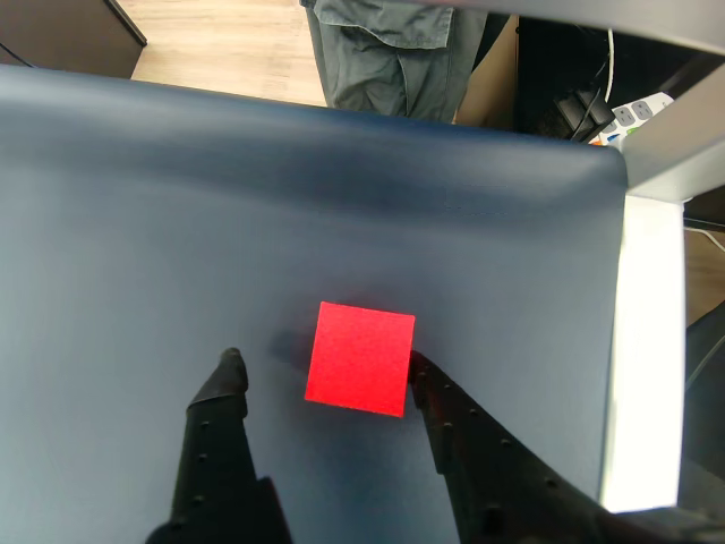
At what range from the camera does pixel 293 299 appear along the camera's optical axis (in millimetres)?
144

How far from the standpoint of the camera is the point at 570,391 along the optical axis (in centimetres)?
13.3

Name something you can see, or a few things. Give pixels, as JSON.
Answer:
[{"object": "power strip", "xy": [634, 113]}, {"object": "red cube", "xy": [360, 358]}]

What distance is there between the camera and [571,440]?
130 millimetres

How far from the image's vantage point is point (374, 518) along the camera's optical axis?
0.131 metres

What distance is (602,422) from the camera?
0.131m

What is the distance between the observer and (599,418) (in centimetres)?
13.1

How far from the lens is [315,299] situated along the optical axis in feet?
0.470

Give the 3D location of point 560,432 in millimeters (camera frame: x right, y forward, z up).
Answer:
(97, 131, -76)

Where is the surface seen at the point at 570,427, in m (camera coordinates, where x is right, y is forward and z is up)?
(0.102, 0.131, -0.074)

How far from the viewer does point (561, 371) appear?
0.439ft
